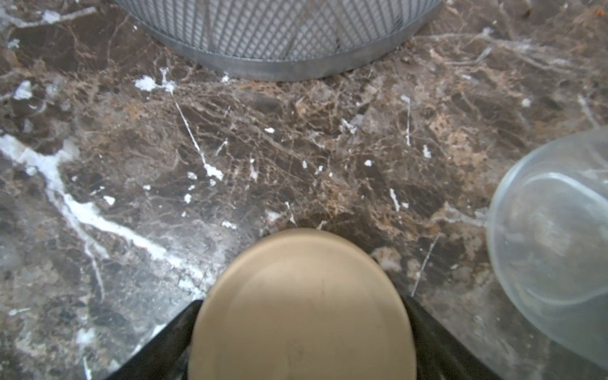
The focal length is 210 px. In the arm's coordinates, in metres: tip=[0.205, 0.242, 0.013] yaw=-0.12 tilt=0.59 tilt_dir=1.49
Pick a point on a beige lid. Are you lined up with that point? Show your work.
Beige lid: at (302, 313)
Spot straight below the gripper: (304, 310)
Offset right in the picture ≈ 0.000 m
Offset up in the picture ≈ 0.006 m
Picture right, in the arm's axes = (cos(yaw), sin(yaw)) = (cos(-0.12), sin(-0.12)) = (0.993, -0.120)
Picture up, in the arm's axes = (-sin(yaw), cos(yaw)) = (0.120, 0.993)
Move = offset right · picture right + offset up · picture up = 0.000 · (0.993, -0.120) + 0.006 · (0.120, 0.993) = (0.001, 0.006) m
New position = tip + move = (0.205, 0.242) + (0.001, 0.006) = (0.206, 0.248) m
Distance to move = √(0.001² + 0.006²) = 0.006 m
Lined up (within 0.02 m)? 0.006 < 0.02, so yes
